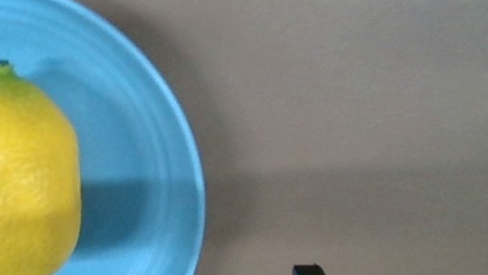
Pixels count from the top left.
Input: Would turning the camera left swing it away from or toward the lemon?
Output: Toward.
Input: Which way should the gripper move sideways to back away from the lemon, right or left, from the camera's view?
Output: Right.
